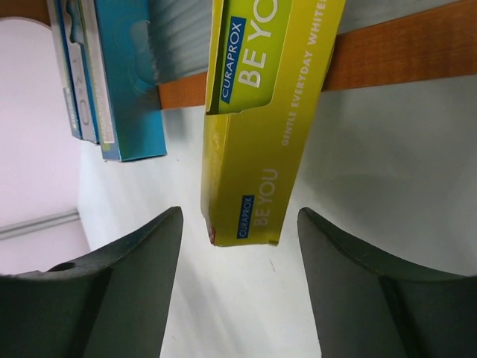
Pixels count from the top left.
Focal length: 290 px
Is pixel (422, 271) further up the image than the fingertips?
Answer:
no
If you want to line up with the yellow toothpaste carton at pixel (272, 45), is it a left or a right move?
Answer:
right
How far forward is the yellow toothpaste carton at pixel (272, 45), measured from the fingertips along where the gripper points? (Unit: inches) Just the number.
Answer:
0.8
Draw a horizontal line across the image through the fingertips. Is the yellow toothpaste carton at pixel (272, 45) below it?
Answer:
no
